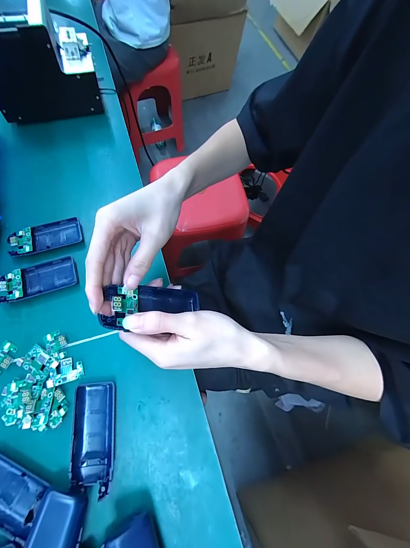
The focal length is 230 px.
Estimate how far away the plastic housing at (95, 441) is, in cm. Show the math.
Edge pixels: (106, 381), (98, 500)
True size ~ 13.2 cm
Size in pixels = sqrt((106 - 98)**2 + (500 - 381)**2) = 119 px
Distance from the camera = focal length * true size / size in pixels = 230 * 13.2 / 119 = 25.5 cm
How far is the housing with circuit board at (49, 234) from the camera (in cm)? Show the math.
Edge pixels: (9, 245), (82, 229)
True size ~ 11.2 cm
Size in pixels = sqrt((82 - 9)**2 + (245 - 229)**2) = 75 px
Distance from the camera = focal length * true size / size in pixels = 230 * 11.2 / 75 = 34.3 cm
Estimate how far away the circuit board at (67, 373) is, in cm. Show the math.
Edge pixels: (46, 381), (84, 373)
True size ~ 4.7 cm
Size in pixels = sqrt((84 - 46)**2 + (381 - 373)**2) = 39 px
Distance from the camera = focal length * true size / size in pixels = 230 * 4.7 / 39 = 27.7 cm
